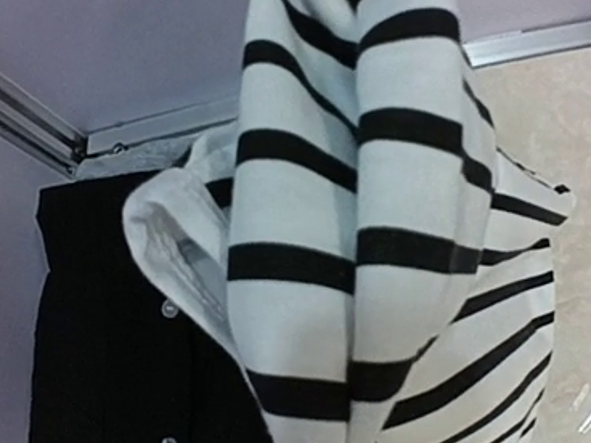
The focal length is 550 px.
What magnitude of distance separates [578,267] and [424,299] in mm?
275

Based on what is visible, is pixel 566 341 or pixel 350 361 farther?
pixel 566 341

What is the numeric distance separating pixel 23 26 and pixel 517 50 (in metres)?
0.353

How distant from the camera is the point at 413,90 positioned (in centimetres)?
8.0

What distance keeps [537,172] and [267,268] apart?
0.978 ft

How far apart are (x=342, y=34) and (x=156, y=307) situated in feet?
0.865

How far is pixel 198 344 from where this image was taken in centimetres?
30.8

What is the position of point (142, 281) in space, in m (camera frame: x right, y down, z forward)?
(-0.095, 0.038, 0.330)

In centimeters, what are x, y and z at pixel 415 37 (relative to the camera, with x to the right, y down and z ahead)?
(1.9, -2.9, 8.1)

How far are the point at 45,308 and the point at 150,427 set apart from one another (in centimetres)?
13.1

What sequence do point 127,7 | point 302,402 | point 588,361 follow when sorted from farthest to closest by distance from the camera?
point 127,7
point 588,361
point 302,402

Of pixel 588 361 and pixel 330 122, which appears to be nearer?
pixel 330 122

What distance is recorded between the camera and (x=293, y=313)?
0.081 meters

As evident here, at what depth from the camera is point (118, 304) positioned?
33.4cm

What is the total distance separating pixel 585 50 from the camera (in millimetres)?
342

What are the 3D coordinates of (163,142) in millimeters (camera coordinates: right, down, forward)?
(-109, -64, 438)

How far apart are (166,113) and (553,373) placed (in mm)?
355

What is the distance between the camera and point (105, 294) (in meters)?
0.341

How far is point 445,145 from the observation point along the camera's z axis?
0.080 m

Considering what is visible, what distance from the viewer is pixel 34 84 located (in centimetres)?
39.7

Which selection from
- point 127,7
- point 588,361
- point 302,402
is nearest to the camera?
point 302,402

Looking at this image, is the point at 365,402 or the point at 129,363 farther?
the point at 129,363

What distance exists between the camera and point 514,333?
16.2cm
